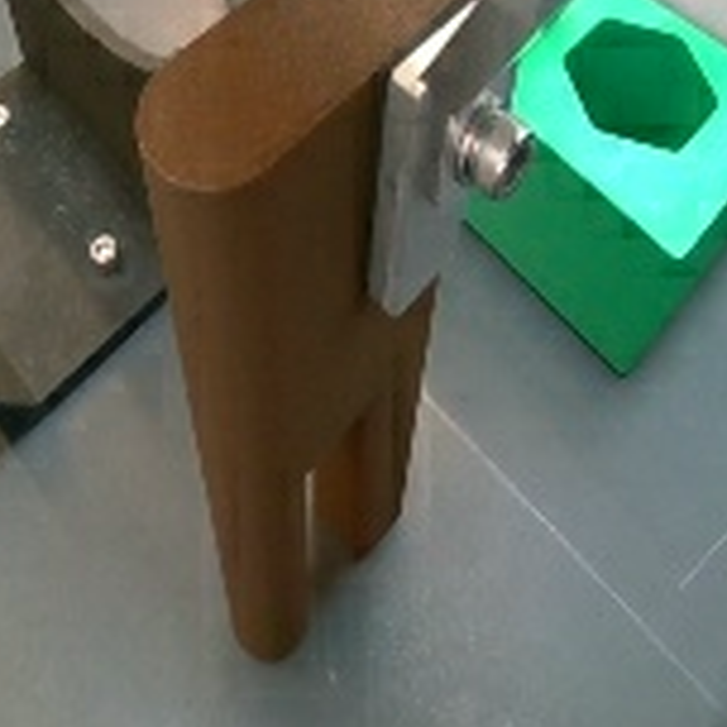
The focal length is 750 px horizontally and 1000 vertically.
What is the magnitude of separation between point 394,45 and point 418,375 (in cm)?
8.8

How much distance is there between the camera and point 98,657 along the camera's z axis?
0.219 meters

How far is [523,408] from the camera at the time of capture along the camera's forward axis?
26.8 centimetres

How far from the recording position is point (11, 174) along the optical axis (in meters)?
0.289

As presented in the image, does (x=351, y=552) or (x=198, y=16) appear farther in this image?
(x=198, y=16)

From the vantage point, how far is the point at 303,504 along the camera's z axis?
174 millimetres

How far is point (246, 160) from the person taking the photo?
105mm

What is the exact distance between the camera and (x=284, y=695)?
0.219 meters

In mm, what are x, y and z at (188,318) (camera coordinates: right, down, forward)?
(-29, -6, 120)

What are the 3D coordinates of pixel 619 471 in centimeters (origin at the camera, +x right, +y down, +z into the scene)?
(8.6, 2.7, 26.0)

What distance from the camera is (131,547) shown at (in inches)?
9.25

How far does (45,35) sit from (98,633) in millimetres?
176

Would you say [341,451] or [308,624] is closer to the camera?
[341,451]

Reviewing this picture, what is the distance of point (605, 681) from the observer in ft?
0.750

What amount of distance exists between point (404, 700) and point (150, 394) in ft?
0.379

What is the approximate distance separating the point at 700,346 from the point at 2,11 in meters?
0.324

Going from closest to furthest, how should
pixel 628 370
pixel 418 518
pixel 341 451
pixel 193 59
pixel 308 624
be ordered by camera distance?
pixel 193 59 < pixel 341 451 < pixel 308 624 < pixel 418 518 < pixel 628 370

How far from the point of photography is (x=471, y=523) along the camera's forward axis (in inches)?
9.75

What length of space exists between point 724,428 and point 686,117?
8.7 cm

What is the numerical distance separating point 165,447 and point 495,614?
0.115 metres

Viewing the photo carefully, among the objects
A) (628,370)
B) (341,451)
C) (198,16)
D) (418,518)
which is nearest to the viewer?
(341,451)

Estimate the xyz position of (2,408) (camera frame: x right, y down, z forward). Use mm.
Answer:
(-117, 11, 234)

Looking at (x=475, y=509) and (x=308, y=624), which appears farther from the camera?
(x=475, y=509)
